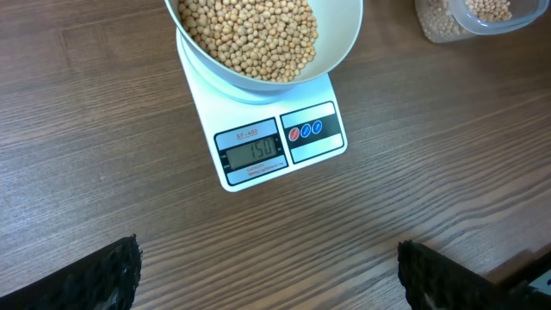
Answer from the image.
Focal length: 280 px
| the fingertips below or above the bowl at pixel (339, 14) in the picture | below |
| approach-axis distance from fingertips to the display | 19 cm |
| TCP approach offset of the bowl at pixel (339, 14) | 23 cm |
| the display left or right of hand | left |
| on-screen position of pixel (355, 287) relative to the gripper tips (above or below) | below |
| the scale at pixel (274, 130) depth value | 30 cm |
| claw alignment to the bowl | 6 cm right and 8 cm up |
